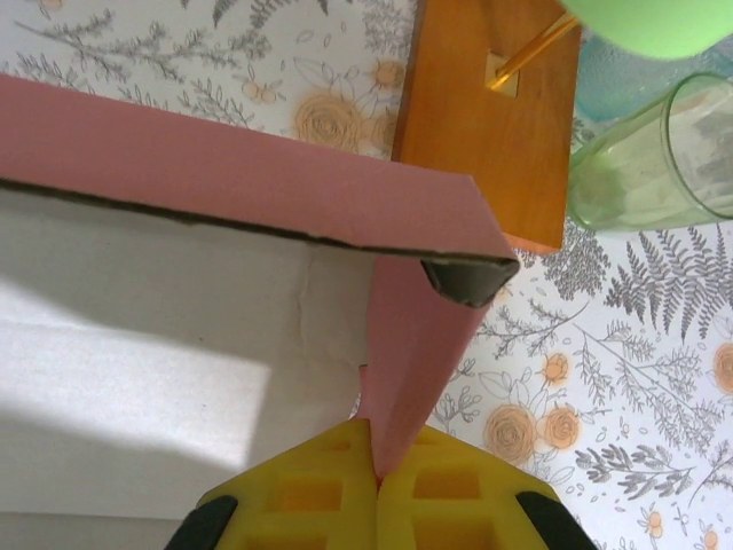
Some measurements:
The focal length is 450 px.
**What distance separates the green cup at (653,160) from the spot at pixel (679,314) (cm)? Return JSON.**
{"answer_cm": 16.3}

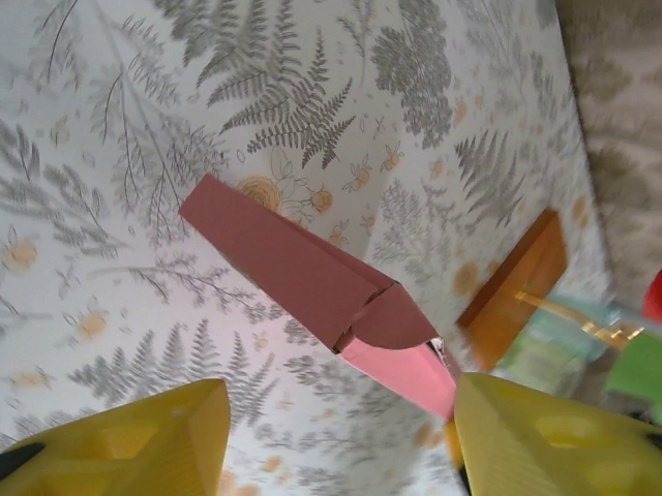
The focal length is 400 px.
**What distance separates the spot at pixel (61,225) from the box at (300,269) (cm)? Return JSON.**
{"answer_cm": 15.4}

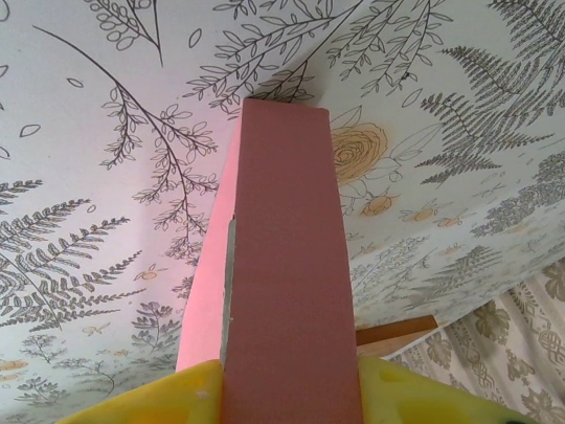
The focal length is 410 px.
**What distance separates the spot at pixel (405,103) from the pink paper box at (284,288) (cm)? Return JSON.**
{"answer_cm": 9.9}

